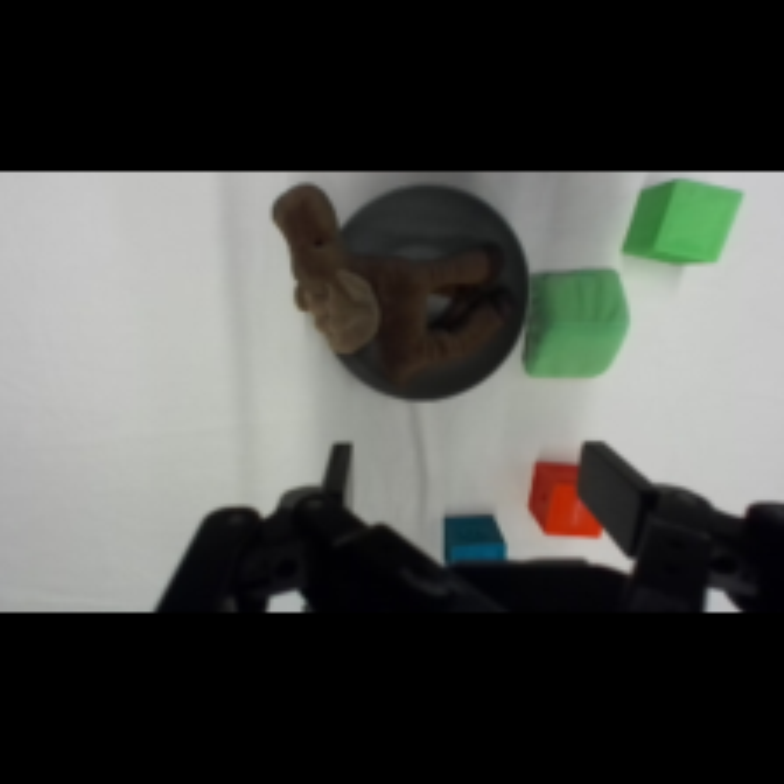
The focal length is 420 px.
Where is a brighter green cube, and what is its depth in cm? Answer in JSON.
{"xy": [684, 222], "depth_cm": 34.6}
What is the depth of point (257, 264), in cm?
40.1
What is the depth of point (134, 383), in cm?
43.1
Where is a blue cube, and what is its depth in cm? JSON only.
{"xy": [470, 537], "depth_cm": 43.2}
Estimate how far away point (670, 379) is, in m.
0.434
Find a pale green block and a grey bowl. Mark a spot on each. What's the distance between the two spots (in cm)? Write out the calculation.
Pale green block: at (575, 323), depth ≈ 37.5 cm
Grey bowl: at (432, 218), depth ≈ 36.5 cm
Gap in the image plane ≈ 15.6 cm
Depth gap = 37.5 - 36.5 = 1.0 cm
Distance = √(gap in the image plane² + depth gap²) = √(15.6² + 1.0²) = 15.6 cm
